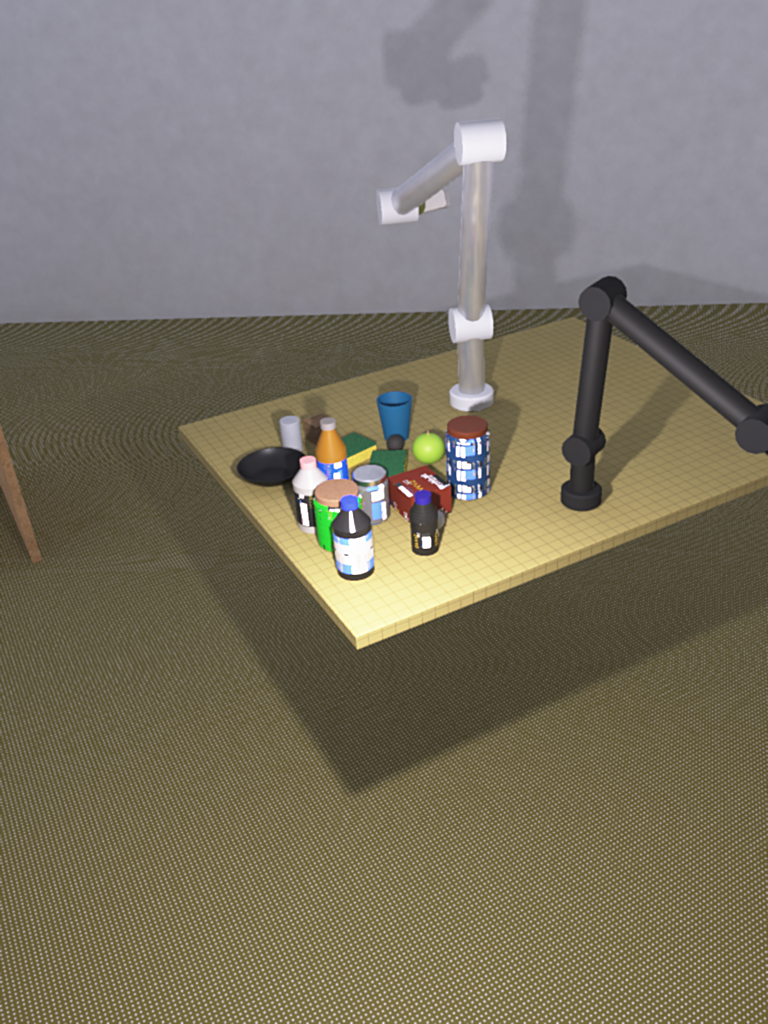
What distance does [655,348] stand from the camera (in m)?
1.588

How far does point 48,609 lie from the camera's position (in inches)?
124.04

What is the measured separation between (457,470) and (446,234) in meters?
3.451

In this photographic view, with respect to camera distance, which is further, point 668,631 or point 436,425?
point 668,631

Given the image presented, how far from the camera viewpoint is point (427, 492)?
1722 millimetres

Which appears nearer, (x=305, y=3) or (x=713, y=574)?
(x=713, y=574)

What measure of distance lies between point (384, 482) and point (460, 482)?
0.533 feet

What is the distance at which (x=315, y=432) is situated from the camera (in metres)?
2.129

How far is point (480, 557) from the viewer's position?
174.3cm

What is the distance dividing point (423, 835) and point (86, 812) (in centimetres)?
85.3

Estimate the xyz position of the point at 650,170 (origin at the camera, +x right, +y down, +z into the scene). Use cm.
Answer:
(132.9, -170.2, 477.3)

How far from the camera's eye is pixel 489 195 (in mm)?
1940

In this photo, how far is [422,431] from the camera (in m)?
2.179

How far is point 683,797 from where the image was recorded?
2.334 metres

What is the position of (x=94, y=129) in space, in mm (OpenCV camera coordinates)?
(-1486, -1964, 4915)

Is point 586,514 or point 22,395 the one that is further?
point 22,395

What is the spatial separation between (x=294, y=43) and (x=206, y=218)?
0.994m
